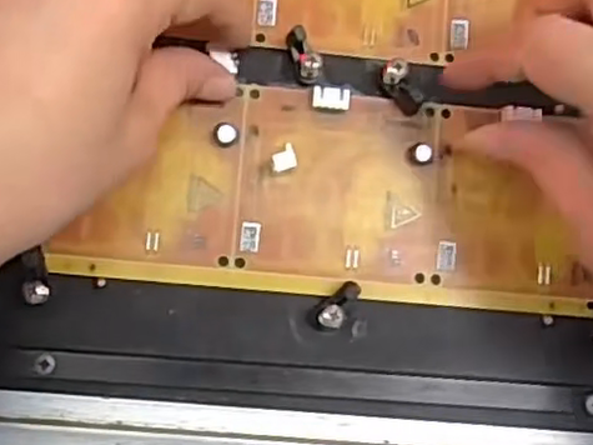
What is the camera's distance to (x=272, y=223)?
28.8 centimetres

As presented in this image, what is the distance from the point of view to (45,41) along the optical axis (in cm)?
19.9

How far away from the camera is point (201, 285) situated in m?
0.283

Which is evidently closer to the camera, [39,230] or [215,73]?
[39,230]

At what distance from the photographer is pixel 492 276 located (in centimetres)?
29.6

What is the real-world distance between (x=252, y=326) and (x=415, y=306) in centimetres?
6.0

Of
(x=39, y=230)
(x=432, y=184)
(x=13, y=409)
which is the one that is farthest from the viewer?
(x=432, y=184)

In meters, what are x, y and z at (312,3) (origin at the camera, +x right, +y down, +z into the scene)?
(0.006, -0.081, 0.292)

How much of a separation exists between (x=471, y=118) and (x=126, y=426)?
16.6 centimetres

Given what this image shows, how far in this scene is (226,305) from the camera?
284mm

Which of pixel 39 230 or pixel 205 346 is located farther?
pixel 205 346

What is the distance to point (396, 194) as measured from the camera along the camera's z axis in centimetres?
29.2

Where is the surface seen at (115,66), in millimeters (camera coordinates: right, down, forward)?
(-48, -41, 209)

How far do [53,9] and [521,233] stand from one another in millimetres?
184

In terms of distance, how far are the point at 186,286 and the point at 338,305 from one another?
2.14 inches

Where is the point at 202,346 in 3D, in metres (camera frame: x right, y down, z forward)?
(-0.033, 0.044, 0.282)

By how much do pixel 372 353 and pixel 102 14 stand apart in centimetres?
15.5

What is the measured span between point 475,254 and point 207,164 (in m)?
0.103

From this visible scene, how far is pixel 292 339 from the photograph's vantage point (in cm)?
28.6

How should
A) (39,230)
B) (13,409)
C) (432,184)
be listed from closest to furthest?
(39,230)
(13,409)
(432,184)

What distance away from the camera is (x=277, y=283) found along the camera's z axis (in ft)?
0.940

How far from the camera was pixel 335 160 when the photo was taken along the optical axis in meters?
0.291
